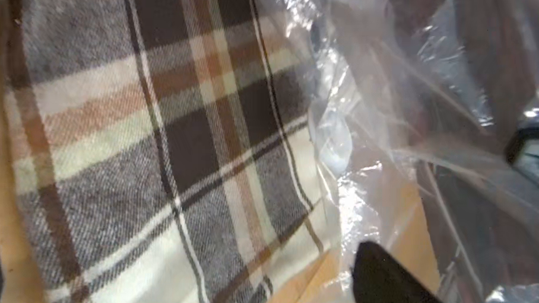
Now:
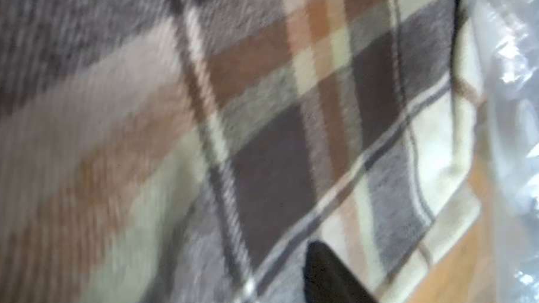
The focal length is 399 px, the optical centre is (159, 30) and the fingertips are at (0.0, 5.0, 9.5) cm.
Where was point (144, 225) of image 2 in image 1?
[112, 136]
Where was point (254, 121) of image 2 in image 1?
[178, 112]
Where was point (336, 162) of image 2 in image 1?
[231, 148]
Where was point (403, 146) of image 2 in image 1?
[283, 151]
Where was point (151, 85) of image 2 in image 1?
[124, 82]
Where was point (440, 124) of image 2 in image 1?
[308, 142]
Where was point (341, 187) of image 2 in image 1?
[236, 164]
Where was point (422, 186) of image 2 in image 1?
[300, 181]
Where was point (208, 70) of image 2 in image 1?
[152, 81]
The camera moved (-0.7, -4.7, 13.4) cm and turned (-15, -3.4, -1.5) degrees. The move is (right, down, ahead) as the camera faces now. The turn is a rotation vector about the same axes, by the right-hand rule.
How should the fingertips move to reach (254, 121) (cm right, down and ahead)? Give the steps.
In image 1: (178, 112)
Lens distortion: small
With the camera's turn undone = (178, 112) rotated by (15, 3.4, 1.5) degrees = (201, 7)
Shift in y = 7 − 121 = -114 px
Pixels from centre = 7 − 30 = -23 px
Depth = (focal length × move down − pixels from centre × move ahead) / shift = (399 × (-4.7) − (-23) × 13.4) / (-114) = (-1875.3 − (-308.2)) / (-114) = -1567.1 / (-114) = 13.7 cm
Right of the camera = (x − centre x) × depth / focal length = (254 − 159) × 13.7 / 399 = 3.3 cm
Down from the camera = (y − centre y) × depth / focal length = (121 − 30) × 13.7 / 399 = 3.1 cm
Offset = (right, down, depth) − fingertips = (3.3, 3.1, 13.7) − (0.0, 5.0, 9.5) = (3.3, -1.9, 4.2) cm
Is that point where the fingertips would close? no
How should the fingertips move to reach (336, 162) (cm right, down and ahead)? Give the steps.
In image 1: (231, 148)
Lens distortion: small
With the camera's turn undone = (231, 148) rotated by (15, 3.4, 1.5) degrees = (251, 43)
Shift in y = 43 − 162 = -119 px
Pixels from centre = 43 − 30 = 13 px
Depth = (focal length × move down − pixels from centre × move ahead) / shift = (399 × (-4.7) − 13 × 13.4) / (-119) = (-1875.3 − 174.2) / (-119) = -2049.5 / (-119) = 17.2 cm
Right of the camera ≈ 7.6 cm
Down from the camera ≈ 5.3 cm
Offset = (right, down, depth) − fingertips = (7.6, 5.3, 17.2) − (0.0, 5.0, 9.5) = (7.6, 0.3, 7.7) cm
Is that point where the fingertips would close? no
